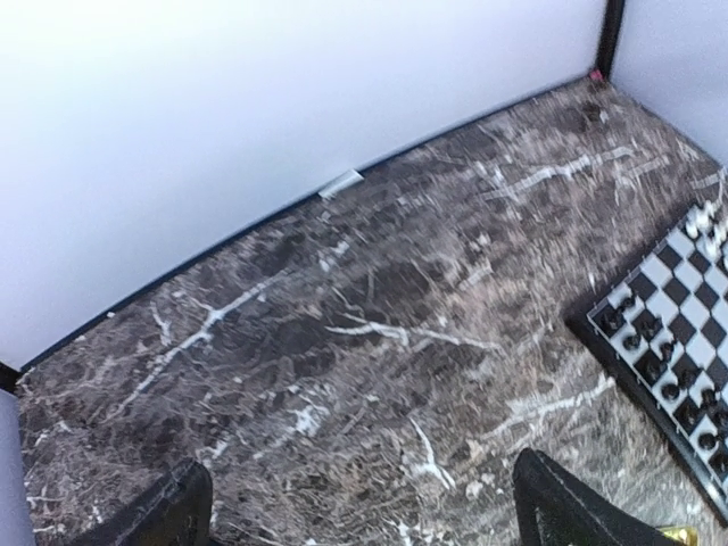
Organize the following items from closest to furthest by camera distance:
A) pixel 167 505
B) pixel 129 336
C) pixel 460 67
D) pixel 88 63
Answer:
pixel 167 505, pixel 88 63, pixel 129 336, pixel 460 67

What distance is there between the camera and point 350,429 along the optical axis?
0.328 metres

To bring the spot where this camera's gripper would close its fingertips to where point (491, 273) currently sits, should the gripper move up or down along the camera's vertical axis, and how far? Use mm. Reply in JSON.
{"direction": "up", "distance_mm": 55}

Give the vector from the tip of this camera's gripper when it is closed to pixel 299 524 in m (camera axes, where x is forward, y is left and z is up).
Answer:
(0.193, 0.049, -0.161)

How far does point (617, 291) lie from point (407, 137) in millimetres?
345

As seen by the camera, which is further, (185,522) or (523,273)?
(523,273)

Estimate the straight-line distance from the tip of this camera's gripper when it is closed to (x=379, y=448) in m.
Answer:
0.242

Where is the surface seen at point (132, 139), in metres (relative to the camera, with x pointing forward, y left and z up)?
(0.344, 0.230, 0.140)

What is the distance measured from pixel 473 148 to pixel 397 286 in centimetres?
23.8

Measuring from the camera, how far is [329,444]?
1.062 ft

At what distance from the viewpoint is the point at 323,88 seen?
414 millimetres

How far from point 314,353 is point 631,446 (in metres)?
0.317

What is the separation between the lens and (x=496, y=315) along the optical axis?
1.190 feet

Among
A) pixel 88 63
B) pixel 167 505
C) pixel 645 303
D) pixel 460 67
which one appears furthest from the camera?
pixel 460 67

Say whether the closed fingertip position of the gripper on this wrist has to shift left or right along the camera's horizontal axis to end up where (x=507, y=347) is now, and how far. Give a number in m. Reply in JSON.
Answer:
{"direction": "right", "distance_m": 0.141}

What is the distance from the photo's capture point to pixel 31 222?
1.090ft

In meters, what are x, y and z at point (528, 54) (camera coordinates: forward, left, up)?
(0.507, -0.274, 0.347)

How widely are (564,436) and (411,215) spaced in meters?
0.289

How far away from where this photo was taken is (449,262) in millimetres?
405

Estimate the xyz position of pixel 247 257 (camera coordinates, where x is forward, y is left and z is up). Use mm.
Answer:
(455, 128, 20)

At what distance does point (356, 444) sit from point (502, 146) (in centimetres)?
41.7

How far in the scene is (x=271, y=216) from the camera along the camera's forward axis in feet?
1.618

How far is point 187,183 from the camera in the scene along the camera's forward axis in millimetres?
415

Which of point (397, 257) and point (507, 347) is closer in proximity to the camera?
point (507, 347)

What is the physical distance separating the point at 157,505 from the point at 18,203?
42.3 centimetres

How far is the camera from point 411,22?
394 millimetres
